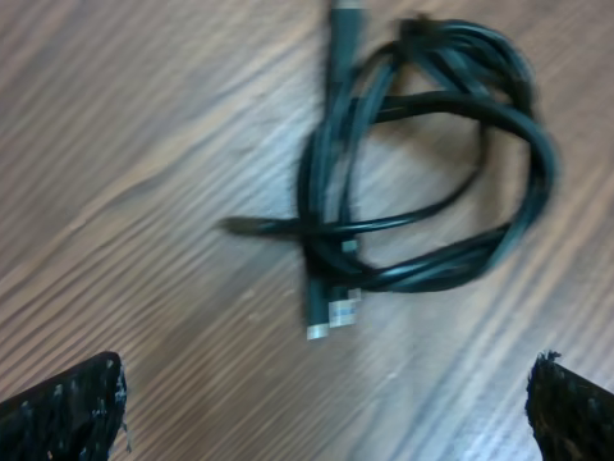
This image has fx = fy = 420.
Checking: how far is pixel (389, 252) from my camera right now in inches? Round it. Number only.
8
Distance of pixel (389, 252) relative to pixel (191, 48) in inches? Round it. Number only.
6
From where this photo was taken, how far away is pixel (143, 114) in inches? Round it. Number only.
8
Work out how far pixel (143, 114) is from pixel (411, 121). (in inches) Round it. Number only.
5
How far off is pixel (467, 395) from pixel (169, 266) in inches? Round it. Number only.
6
